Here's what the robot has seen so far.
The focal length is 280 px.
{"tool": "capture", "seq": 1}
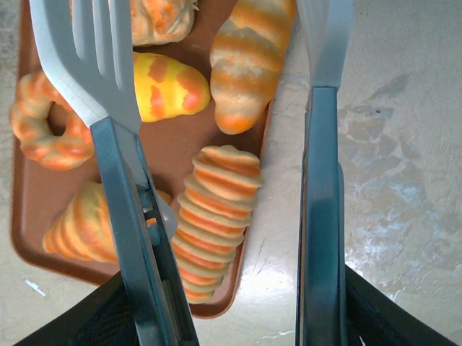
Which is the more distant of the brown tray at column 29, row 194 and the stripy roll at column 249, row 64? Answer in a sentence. Between the brown tray at column 29, row 194 and the stripy roll at column 249, row 64, the object deeper in the scene is the brown tray.
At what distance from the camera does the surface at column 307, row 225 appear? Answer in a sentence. The range from the camera to the surface at column 307, row 225 is 0.068 meters.
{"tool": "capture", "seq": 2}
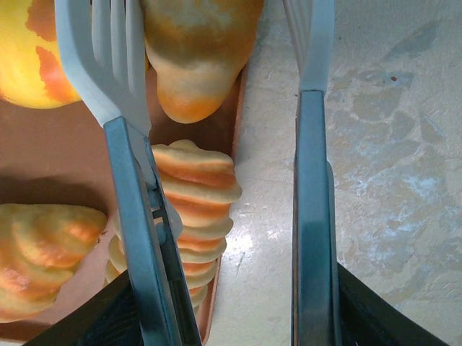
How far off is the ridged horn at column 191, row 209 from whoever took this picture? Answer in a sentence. The ridged horn at column 191, row 209 is at a depth of 0.147 meters.
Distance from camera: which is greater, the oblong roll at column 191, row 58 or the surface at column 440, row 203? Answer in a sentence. Out of the oblong roll at column 191, row 58 and the surface at column 440, row 203, the one further from the camera is the surface at column 440, row 203.
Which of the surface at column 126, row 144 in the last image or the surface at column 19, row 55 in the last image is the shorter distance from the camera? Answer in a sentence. When the surface at column 126, row 144 in the last image and the surface at column 19, row 55 in the last image are compared by distance to the camera, the closer is the surface at column 126, row 144 in the last image.
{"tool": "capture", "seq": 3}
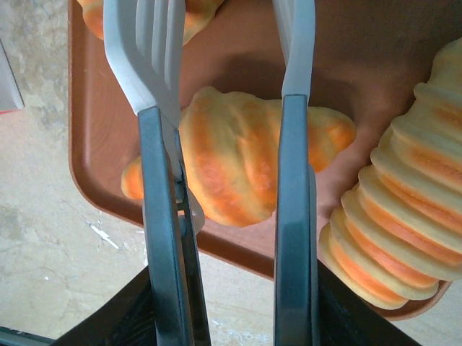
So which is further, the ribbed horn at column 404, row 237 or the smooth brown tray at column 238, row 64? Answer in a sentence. Comparing the ribbed horn at column 404, row 237 with the smooth brown tray at column 238, row 64, the object at greater depth is the smooth brown tray.
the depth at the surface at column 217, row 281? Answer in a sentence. The range from the camera to the surface at column 217, row 281 is 0.229 meters.
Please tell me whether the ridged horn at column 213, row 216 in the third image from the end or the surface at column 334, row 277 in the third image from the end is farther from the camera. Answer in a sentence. Comparing how far the ridged horn at column 213, row 216 in the third image from the end and the surface at column 334, row 277 in the third image from the end are from the camera, the farther is the ridged horn at column 213, row 216 in the third image from the end.
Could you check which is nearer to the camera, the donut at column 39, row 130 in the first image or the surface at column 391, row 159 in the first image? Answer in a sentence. The nearer to the camera, of the donut at column 39, row 130 in the first image and the surface at column 391, row 159 in the first image, is the surface at column 391, row 159 in the first image.
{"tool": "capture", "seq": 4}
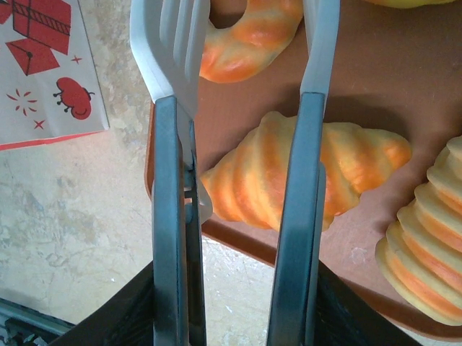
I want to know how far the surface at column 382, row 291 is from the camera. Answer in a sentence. The distance from the camera to the surface at column 382, row 291 is 0.198 meters.
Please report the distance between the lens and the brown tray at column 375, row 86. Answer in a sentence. The estimated depth of the brown tray at column 375, row 86 from the camera is 0.171 meters.
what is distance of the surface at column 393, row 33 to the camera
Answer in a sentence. From where the picture was taken, the surface at column 393, row 33 is about 0.160 meters away.
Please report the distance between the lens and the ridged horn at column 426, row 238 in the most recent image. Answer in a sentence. The camera depth at the ridged horn at column 426, row 238 in the most recent image is 0.145 meters.
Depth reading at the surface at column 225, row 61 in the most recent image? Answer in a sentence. From the lens, the surface at column 225, row 61 in the most recent image is about 0.182 meters away.
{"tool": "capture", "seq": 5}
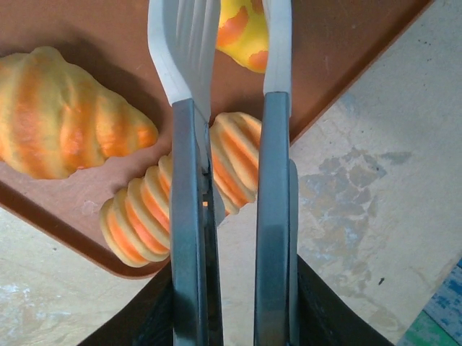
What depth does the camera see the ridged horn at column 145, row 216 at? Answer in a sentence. Looking through the camera, the ridged horn at column 145, row 216 is about 0.192 meters away.
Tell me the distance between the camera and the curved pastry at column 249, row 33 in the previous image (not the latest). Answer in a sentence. The curved pastry at column 249, row 33 in the previous image (not the latest) lies at roughly 0.172 meters from the camera.
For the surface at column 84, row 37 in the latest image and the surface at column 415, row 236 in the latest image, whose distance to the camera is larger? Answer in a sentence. Between the surface at column 84, row 37 in the latest image and the surface at column 415, row 236 in the latest image, the one lying at greater depth is the surface at column 415, row 236 in the latest image.
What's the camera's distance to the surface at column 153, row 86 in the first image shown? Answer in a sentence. The surface at column 153, row 86 in the first image shown is at a depth of 0.234 meters.
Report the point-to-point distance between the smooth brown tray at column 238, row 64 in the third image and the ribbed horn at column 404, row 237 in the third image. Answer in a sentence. A straight line from the smooth brown tray at column 238, row 64 in the third image to the ribbed horn at column 404, row 237 in the third image would be 0.126 meters long.
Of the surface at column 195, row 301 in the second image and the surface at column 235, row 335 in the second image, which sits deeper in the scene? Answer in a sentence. Checking the surface at column 195, row 301 in the second image against the surface at column 235, row 335 in the second image, the farther from the camera turns out to be the surface at column 235, row 335 in the second image.
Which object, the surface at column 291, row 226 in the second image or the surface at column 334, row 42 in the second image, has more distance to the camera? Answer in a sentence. Of the surface at column 291, row 226 in the second image and the surface at column 334, row 42 in the second image, the one with the larger depth is the surface at column 291, row 226 in the second image.
